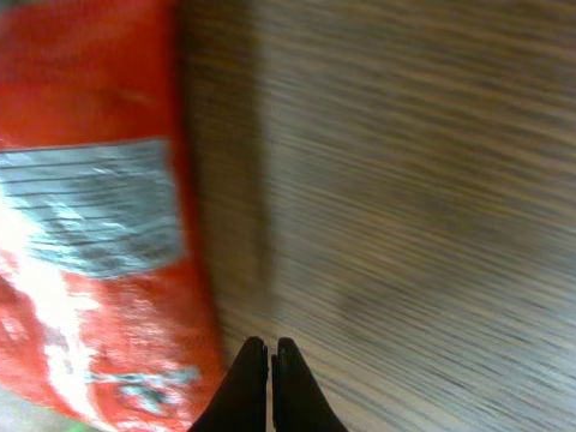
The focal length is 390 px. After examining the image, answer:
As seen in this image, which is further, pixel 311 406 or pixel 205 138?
pixel 205 138

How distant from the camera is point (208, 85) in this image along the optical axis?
0.089m

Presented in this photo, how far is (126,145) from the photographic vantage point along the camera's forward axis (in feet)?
0.254

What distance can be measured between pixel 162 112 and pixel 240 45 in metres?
0.022

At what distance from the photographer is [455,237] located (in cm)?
7.9

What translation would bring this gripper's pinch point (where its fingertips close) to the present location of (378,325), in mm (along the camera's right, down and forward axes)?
(27, -7, 2)

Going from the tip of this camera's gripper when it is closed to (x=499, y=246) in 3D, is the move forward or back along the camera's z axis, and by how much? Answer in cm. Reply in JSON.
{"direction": "back", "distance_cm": 1.8}

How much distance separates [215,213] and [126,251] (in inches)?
1.04

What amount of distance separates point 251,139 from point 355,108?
0.084ft

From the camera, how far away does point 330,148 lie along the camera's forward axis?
83 millimetres

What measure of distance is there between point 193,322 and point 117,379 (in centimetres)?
2.9

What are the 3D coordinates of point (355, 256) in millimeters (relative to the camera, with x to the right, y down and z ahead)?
(16, 9, 91)

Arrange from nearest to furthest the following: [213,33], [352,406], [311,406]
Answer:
[311,406], [213,33], [352,406]

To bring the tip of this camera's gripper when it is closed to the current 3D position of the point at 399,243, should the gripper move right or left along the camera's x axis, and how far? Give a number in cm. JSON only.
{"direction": "right", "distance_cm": 2.9}

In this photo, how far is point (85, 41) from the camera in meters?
0.070

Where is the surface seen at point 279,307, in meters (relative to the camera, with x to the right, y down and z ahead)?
(-0.003, 0.026, 0.109)

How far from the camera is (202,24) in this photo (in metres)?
0.083

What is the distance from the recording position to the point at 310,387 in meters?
0.068

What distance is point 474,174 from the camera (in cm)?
7.3

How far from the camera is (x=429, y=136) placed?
0.073 meters

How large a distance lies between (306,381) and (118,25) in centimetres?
7.4

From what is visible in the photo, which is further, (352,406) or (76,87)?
(352,406)

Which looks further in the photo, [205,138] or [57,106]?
[205,138]

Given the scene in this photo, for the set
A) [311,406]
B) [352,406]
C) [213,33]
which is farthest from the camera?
[352,406]

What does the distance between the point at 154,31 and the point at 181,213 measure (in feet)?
0.129

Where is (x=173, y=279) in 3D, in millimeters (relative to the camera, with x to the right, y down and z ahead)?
(-28, 15, 94)

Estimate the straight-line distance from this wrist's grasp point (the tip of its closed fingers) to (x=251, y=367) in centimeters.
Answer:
2.1
